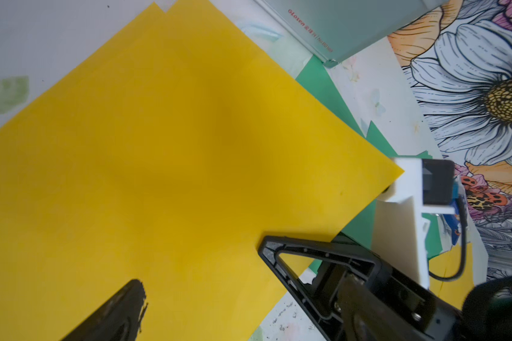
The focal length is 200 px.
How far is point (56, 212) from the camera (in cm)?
12.9
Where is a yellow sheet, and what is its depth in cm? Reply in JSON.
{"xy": [176, 153], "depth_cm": 16.4}
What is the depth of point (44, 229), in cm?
12.5
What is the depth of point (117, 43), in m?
0.153
